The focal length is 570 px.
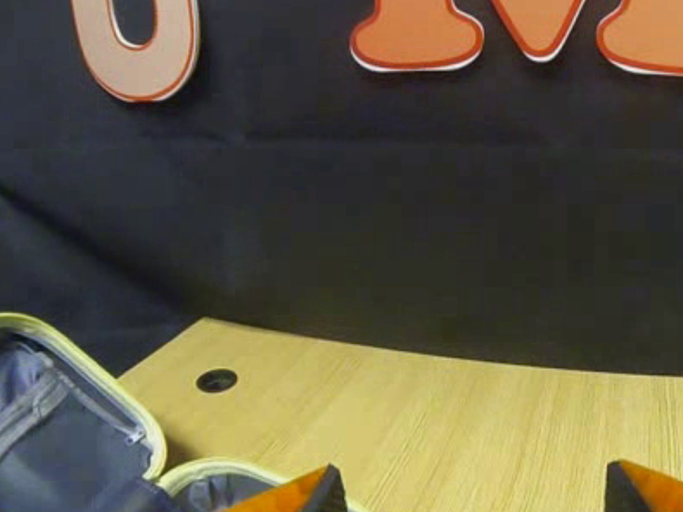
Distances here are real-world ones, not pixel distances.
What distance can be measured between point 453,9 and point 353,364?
1.607 ft

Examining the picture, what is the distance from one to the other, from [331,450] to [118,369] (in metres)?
0.399

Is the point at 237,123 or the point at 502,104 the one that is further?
the point at 237,123

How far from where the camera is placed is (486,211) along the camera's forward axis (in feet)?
1.726

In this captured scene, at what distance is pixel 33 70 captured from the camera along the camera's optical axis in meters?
0.716

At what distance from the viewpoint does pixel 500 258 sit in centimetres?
55.0

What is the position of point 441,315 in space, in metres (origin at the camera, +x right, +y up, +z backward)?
(0.114, -0.078, -0.630)

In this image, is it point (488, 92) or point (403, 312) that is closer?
point (488, 92)

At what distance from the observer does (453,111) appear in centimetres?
48.2

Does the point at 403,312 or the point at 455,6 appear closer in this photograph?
the point at 455,6

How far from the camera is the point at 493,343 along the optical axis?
622 millimetres

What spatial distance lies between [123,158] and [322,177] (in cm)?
30.6

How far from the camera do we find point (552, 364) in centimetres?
60.6

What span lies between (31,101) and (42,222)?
234 mm

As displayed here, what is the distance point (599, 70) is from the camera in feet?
1.303

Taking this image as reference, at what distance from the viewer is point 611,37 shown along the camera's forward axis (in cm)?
37.4

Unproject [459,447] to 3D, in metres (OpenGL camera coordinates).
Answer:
(0.113, -0.225, -0.536)

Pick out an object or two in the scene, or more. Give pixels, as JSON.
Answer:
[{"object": "bench", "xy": [595, 460]}, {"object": "suitcase", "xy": [42, 478]}]
